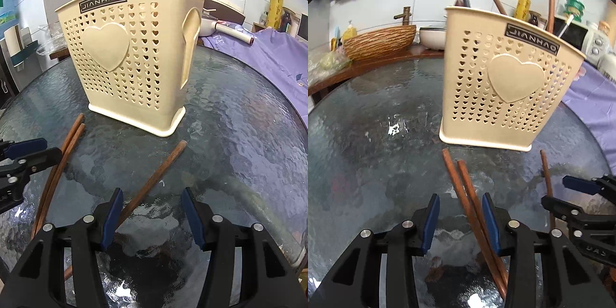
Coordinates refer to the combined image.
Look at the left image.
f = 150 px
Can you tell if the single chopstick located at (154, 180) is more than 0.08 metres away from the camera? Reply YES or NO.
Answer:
YES
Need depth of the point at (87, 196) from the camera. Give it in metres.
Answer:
0.127
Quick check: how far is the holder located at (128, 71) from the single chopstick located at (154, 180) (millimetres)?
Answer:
103
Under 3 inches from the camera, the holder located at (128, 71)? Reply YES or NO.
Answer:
NO
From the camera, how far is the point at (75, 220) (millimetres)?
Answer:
113
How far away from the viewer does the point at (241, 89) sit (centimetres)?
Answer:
23.9
